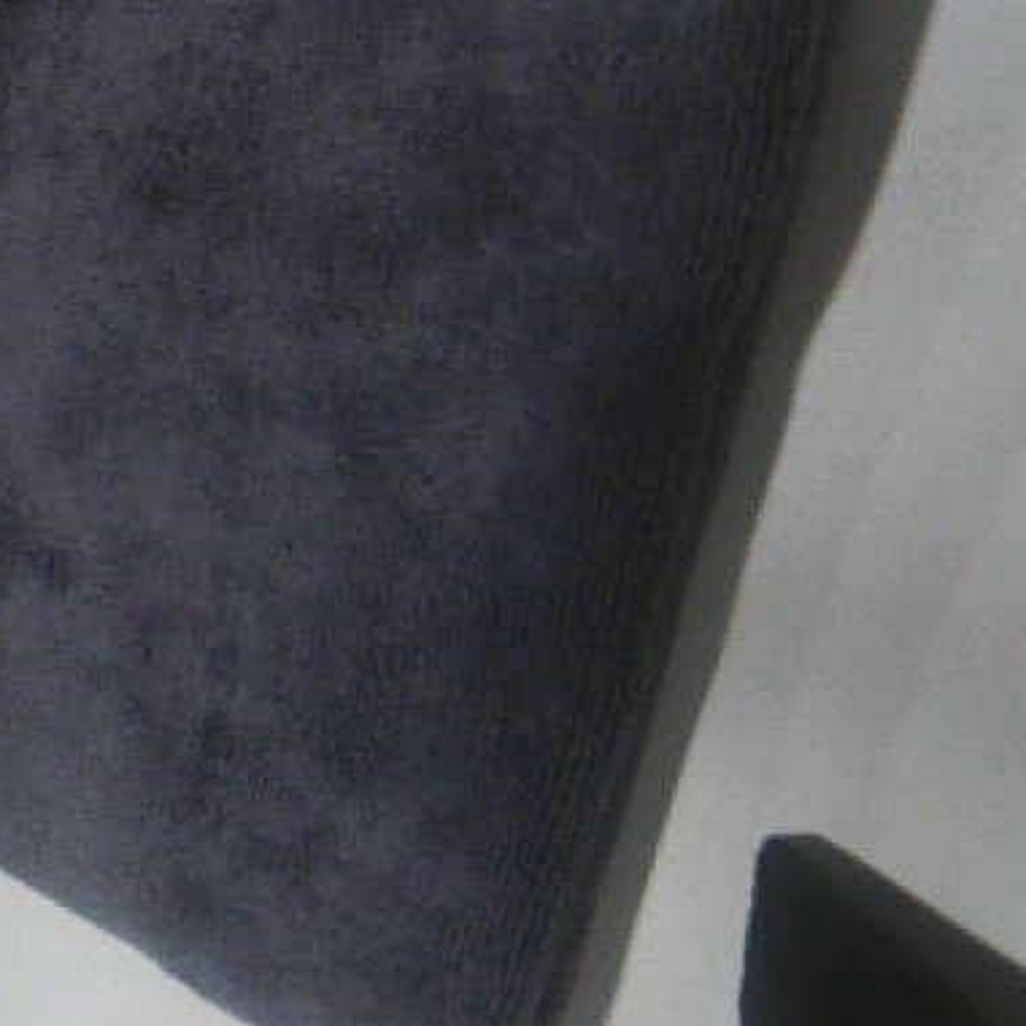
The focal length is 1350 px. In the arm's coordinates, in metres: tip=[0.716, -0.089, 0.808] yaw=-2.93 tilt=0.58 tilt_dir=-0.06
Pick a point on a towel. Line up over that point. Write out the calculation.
Towel: pixel (279, 352)
Where the gripper would land: (512, 799)
Gap right in the image ~ -0.032 m
Gap up in the image ~ 0.050 m
Image right, in the arm's axes = (cos(yaw), sin(yaw)) = (cos(-2.93), sin(-2.93)) = (-0.978, -0.210)
Image up, in the arm's axes = (-sin(yaw), cos(yaw)) = (0.210, -0.978)
Move = gap right * image right + gap up * image up = -0.032 * (-0.978, -0.210) + 0.050 * (0.210, -0.978) = (0.042, -0.042) m
Goal = tip + move = (0.716, -0.089) + (0.042, -0.042) = (0.758, -0.131) m
Distance to move = sqrt(0.042**2 + (-0.042)**2) = 0.059 m
Lined up before moving (within 0.02 m)? 0.059 >= 0.02, so no
